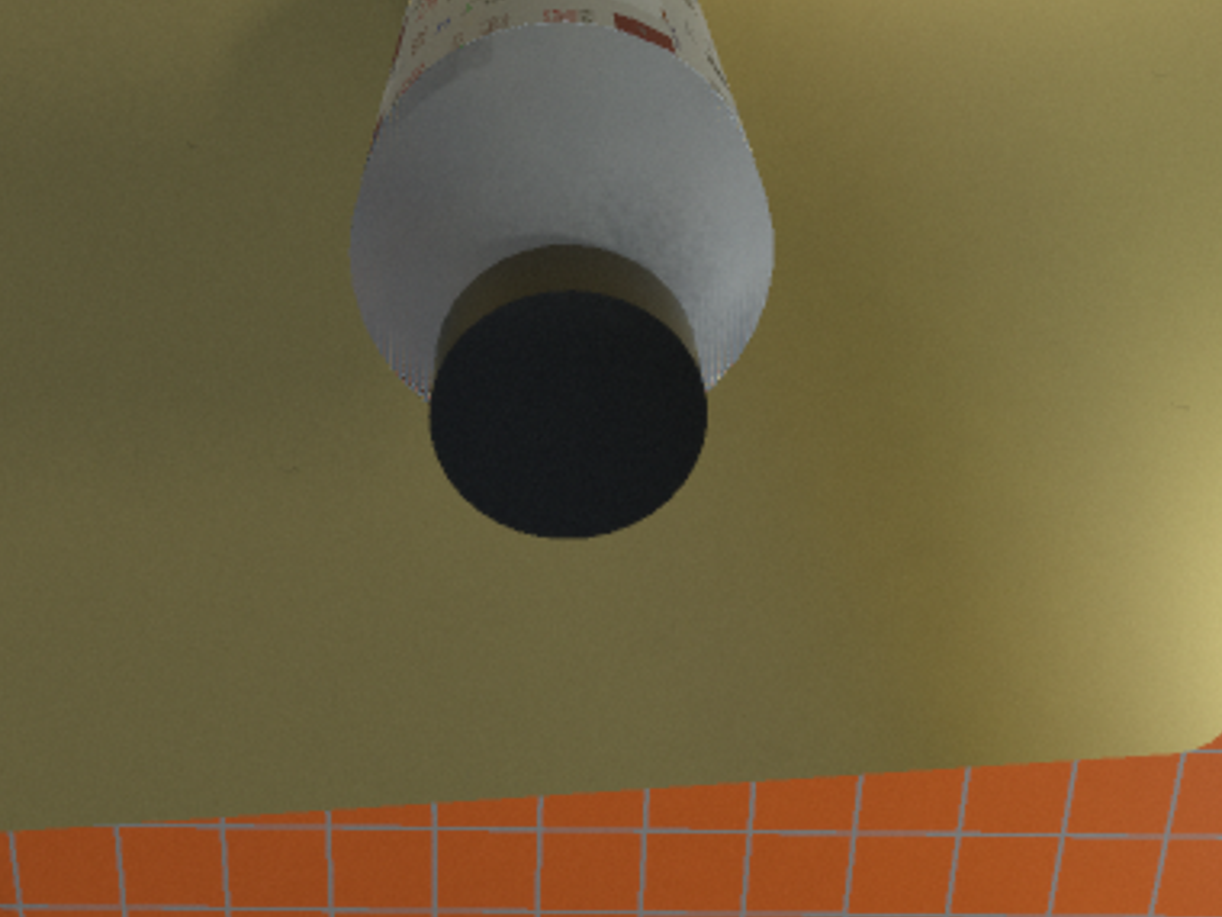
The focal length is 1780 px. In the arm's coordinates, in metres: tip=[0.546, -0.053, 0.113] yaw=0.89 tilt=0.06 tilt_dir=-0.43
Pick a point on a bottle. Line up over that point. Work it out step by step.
Bottle: at (561, 217)
Going straight down, the gripper lands at: (575, 387)
Error right in the picture ≈ -0.002 m
Error up in the picture ≈ 0.012 m
Picture right, in the arm's axes = (cos(yaw), sin(yaw)) = (cos(0.89), sin(0.89)) = (0.629, 0.777)
Picture up, in the arm's axes = (-sin(yaw), cos(yaw)) = (-0.777, 0.629)
Move = error right · picture right + error up · picture up = -0.002 · (0.629, 0.777) + 0.012 · (-0.777, 0.629) = (-0.011, 0.006) m
Goal = tip + move = (0.546, -0.053) + (-0.011, 0.006) = (0.535, -0.047) m
Distance to move = √((-0.011)² + 0.006²) = 0.013 m
Lined up before moving (within 0.02 m)? 0.013 < 0.02, so yes
